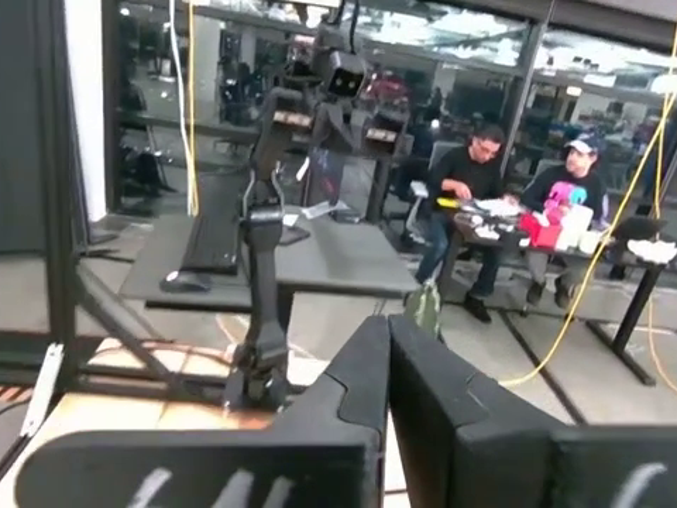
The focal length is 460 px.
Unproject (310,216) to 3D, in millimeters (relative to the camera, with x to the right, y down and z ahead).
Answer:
(-96, -132, 1625)

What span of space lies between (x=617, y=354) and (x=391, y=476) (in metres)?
3.154

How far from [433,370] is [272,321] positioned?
0.835m

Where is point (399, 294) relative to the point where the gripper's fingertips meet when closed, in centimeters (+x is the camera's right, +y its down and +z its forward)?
(15.8, 9.3, 115.9)

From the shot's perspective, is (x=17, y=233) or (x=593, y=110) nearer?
(x=17, y=233)

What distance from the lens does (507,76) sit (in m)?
3.889

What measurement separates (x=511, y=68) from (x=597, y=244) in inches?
76.37

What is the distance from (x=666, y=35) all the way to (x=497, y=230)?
2753 mm

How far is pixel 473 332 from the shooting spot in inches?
128.33

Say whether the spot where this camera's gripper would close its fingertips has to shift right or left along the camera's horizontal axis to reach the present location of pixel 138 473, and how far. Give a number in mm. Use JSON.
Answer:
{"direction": "left", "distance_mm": 29}

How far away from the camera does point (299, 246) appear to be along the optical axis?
1415mm

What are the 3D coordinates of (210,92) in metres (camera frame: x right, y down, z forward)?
(-1.016, -1.288, 3.665)

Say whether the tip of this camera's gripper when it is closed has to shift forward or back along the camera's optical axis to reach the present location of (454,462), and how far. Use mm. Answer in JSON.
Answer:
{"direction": "back", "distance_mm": 51}

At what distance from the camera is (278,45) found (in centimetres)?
356.8

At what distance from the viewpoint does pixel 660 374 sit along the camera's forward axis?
3.122 metres

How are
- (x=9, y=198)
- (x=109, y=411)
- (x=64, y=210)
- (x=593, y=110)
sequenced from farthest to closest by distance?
(x=593, y=110) → (x=9, y=198) → (x=109, y=411) → (x=64, y=210)

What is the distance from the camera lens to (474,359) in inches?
116.61

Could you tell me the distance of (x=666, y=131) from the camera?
4144mm

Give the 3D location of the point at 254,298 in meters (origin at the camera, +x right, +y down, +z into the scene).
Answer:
(-0.158, 0.084, 0.870)

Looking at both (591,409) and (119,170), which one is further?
(119,170)

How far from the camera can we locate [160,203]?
13.127 ft

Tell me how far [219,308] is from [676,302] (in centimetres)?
479.0

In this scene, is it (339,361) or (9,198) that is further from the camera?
(9,198)

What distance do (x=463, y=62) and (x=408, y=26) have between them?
0.557 meters

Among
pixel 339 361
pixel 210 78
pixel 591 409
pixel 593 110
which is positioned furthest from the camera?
pixel 593 110

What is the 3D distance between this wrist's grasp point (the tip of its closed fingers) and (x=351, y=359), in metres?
0.031

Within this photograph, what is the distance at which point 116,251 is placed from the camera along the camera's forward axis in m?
3.378
